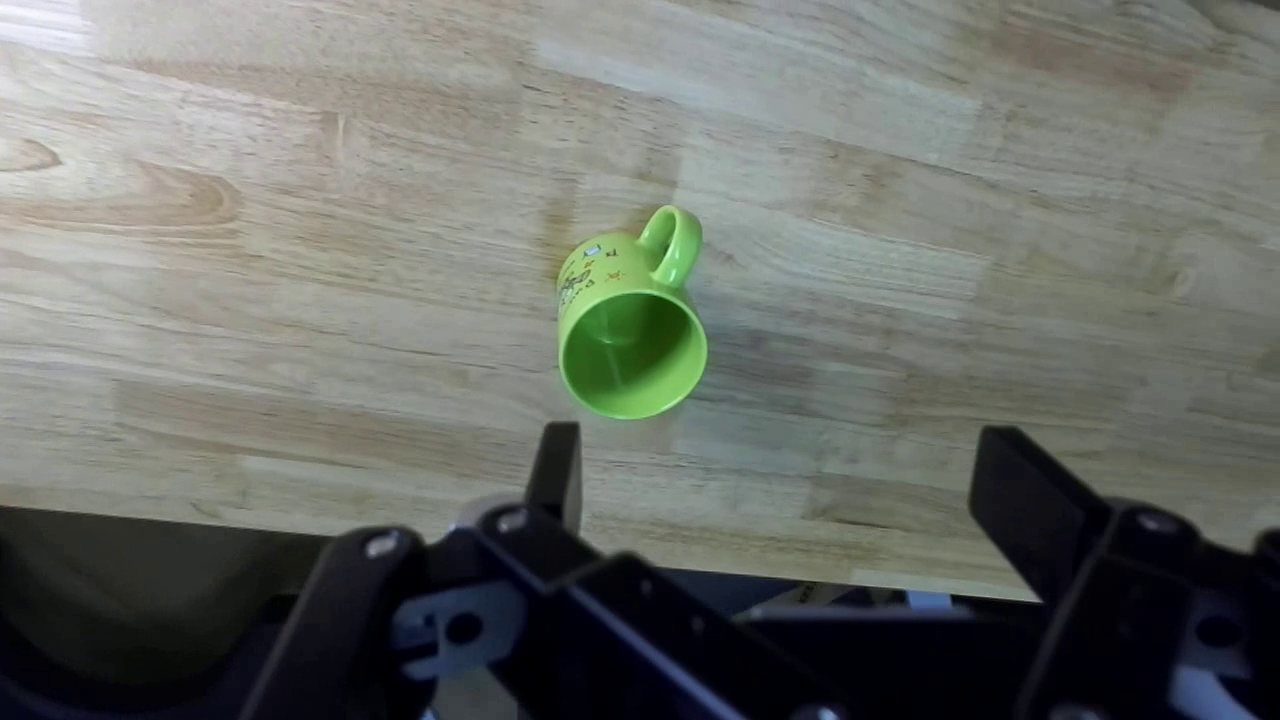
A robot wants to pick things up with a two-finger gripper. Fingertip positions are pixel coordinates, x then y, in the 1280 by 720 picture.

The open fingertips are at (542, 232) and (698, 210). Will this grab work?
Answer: No

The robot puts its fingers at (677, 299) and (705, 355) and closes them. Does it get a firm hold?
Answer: No

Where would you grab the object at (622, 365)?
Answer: [[547, 313], [697, 285]]

